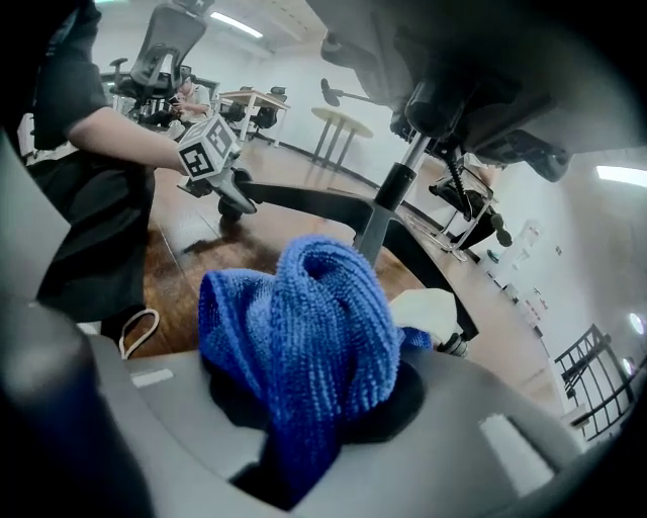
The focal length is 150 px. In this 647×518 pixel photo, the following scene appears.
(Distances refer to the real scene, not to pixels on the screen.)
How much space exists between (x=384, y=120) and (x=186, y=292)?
3023mm

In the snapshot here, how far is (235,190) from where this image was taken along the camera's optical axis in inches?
10.60

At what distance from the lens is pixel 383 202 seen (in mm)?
275

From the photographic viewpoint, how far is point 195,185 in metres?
0.23

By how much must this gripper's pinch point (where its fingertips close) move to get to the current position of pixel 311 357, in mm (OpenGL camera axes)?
(4, 14, 54)

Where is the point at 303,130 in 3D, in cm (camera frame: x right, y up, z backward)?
(-30.0, 230.5, -234.2)

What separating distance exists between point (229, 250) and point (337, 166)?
2665 millimetres

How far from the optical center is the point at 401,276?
0.45 m

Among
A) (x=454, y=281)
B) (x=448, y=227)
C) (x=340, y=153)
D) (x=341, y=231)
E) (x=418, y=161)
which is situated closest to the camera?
(x=418, y=161)

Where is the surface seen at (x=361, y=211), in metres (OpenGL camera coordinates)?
(0.073, 0.077, -0.261)

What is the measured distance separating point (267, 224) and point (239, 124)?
12.306 ft

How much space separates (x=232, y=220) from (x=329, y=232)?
0.29 meters

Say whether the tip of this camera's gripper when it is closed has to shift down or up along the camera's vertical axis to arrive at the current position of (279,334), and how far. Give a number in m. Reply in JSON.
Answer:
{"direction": "up", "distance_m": 0.022}

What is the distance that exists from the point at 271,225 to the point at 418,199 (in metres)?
2.55

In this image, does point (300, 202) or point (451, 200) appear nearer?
point (300, 202)

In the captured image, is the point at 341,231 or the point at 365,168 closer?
the point at 341,231

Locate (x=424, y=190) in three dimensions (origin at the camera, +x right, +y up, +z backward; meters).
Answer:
(1.627, 1.018, -2.028)

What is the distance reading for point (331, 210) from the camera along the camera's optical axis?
0.912ft

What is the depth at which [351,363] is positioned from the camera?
2.14 inches

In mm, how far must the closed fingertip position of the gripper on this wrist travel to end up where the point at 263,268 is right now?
201

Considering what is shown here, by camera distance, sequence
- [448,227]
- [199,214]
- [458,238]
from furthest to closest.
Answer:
[448,227]
[458,238]
[199,214]

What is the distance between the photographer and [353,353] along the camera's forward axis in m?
0.06

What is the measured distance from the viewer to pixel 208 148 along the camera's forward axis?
16.5 cm

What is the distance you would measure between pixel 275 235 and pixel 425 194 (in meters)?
2.59

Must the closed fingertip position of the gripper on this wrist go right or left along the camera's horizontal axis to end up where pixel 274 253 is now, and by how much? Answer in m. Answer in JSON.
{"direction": "left", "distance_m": 0.091}

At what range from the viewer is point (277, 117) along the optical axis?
7.736 feet

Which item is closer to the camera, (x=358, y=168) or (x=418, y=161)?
(x=418, y=161)
